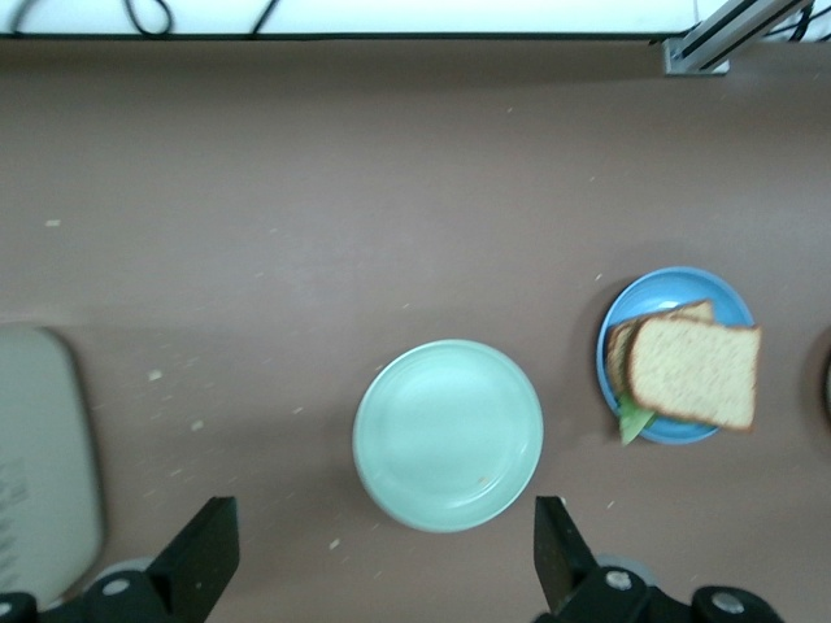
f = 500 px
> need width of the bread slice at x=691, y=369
13.6 cm
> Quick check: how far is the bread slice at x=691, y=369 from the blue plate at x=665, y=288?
10.6 cm
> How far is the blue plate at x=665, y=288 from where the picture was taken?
58.4 cm
